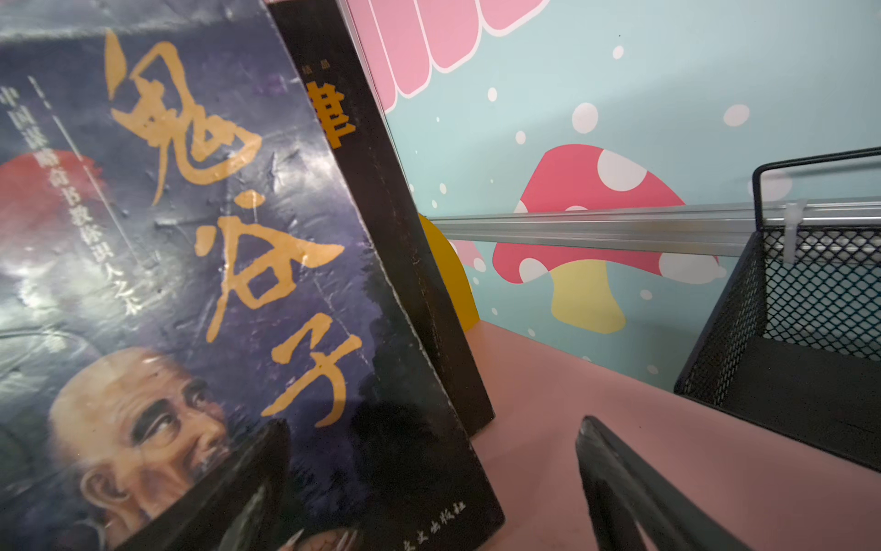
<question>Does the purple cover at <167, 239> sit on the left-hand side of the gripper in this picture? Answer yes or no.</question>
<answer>Yes</answer>
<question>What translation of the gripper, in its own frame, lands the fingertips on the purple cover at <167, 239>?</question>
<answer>Left: 7.9 cm, then up: 5.5 cm, then forward: 2.1 cm</answer>
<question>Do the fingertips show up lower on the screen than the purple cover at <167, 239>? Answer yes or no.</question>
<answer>Yes</answer>
